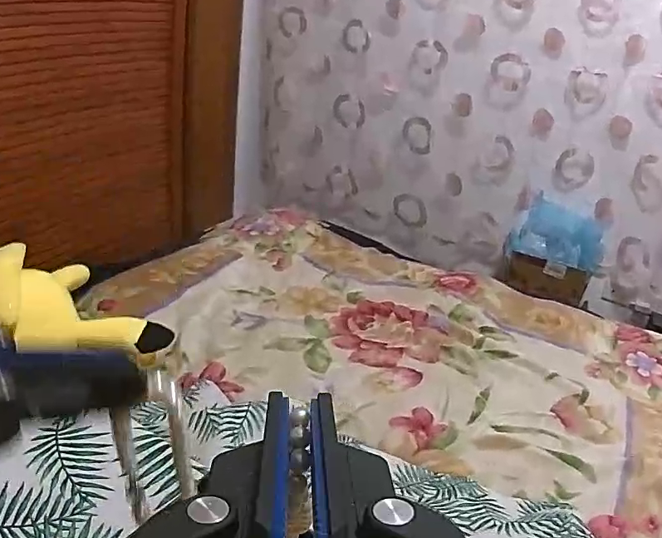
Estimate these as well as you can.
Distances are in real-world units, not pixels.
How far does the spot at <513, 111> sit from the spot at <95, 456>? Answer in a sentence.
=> distance from the spot at <95, 456> to the spot at <513, 111> is roughly 6.0 ft
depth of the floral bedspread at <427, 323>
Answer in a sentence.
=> In camera coordinates, the floral bedspread at <427, 323> has a depth of 3.9 ft.
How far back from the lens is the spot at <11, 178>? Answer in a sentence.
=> Seen from the camera, the spot at <11, 178> lies at a depth of 3.0 ft.
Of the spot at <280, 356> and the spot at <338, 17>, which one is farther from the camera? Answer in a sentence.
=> Seen from the camera, of the spot at <338, 17> and the spot at <280, 356> the further one is the spot at <338, 17>.
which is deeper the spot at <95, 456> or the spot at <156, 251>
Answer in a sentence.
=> Seen from the camera, of the spot at <95, 456> and the spot at <156, 251> the further one is the spot at <156, 251>.
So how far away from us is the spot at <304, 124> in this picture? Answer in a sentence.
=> In camera coordinates, the spot at <304, 124> has a depth of 7.3 ft.
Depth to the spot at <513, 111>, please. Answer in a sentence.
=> From where the picture was taken, the spot at <513, 111> is about 5.9 ft away.
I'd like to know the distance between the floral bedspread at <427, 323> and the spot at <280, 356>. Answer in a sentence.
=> The 3D distance between the floral bedspread at <427, 323> and the spot at <280, 356> comes to 1.2 ft.
